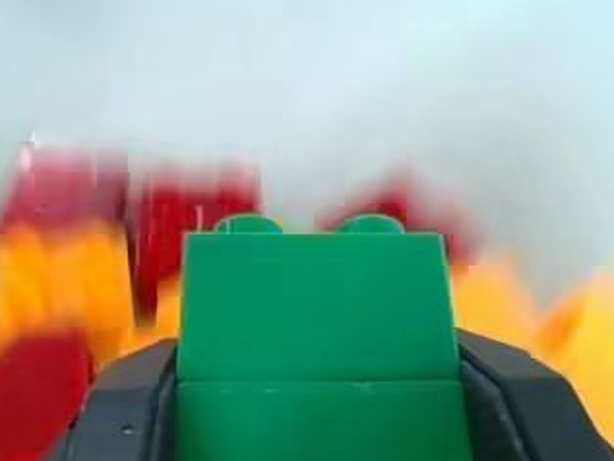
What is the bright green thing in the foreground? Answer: Toy building bricks
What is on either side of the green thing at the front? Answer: A dark grey gripper finger is on each side of it.
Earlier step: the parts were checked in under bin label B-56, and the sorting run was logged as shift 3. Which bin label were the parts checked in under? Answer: The parts were checked in under bin label B-56.
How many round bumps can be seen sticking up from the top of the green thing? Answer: Two round bumps can be seen on top.
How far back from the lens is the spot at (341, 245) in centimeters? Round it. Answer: 9
